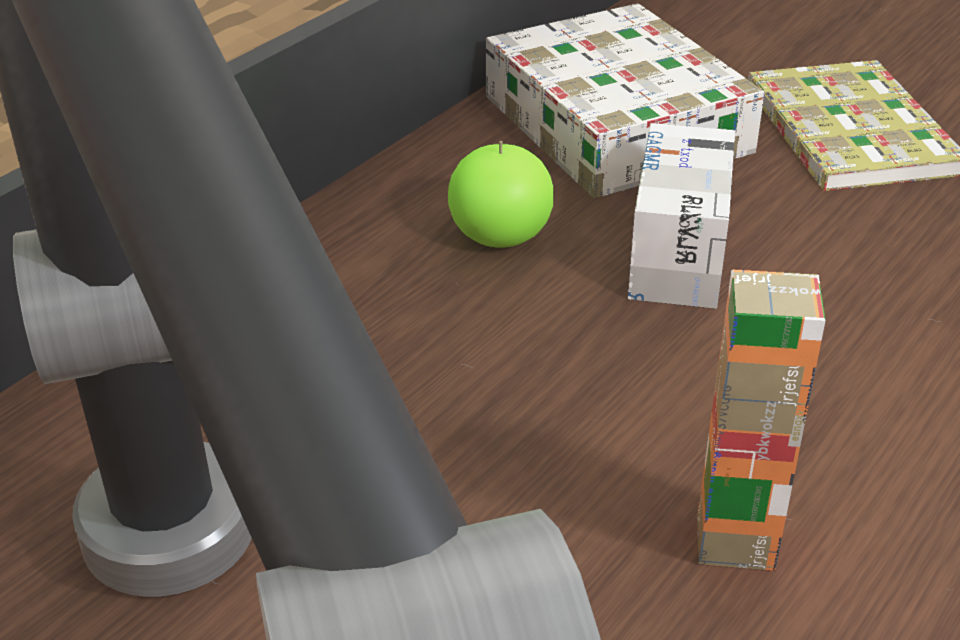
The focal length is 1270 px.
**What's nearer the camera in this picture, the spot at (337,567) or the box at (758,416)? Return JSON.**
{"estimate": "spot at (337,567)"}

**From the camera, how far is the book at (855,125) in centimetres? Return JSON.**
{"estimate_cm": 113.6}

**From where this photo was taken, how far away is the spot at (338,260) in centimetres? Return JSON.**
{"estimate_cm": 100.6}

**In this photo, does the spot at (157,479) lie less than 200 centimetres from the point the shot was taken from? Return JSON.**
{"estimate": true}

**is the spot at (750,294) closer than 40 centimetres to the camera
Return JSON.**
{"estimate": false}

